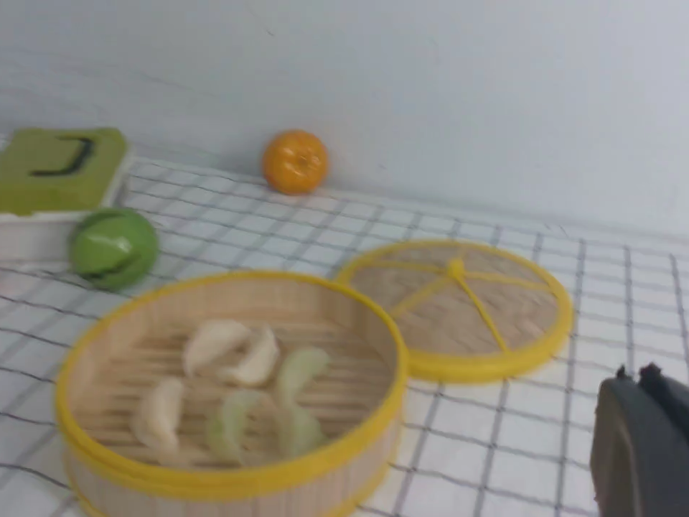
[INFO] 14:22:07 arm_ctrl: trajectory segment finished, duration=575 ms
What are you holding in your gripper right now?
I don't appear to be holding or touching anything.

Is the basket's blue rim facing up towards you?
The basket's rim is yellow, not blue.

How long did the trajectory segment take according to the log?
575 ms

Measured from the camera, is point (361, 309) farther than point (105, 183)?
Nope

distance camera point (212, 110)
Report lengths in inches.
32.8 inches

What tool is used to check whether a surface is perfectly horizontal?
A spirit level

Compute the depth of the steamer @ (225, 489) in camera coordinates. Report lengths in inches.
13.6 inches

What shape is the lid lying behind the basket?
Round

